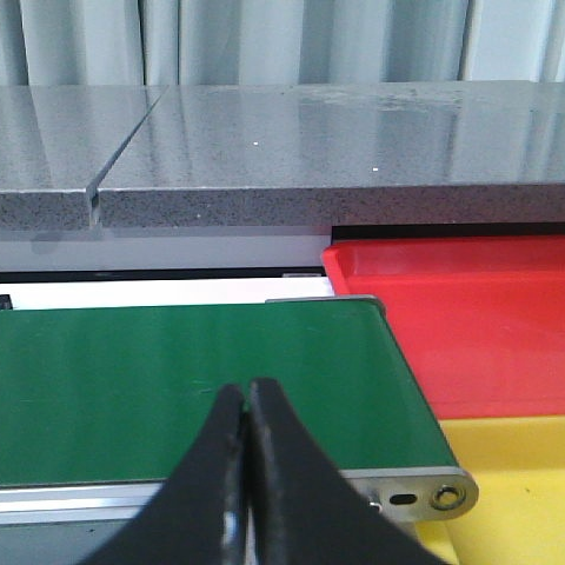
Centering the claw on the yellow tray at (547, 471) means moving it 171 millimeters right and 156 millimeters down.
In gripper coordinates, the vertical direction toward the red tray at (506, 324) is down.
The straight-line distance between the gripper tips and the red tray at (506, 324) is 427 millimeters.
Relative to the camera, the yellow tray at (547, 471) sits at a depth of 337 millimeters.
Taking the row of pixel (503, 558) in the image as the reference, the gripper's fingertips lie above it.
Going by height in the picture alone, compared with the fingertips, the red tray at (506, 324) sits higher.
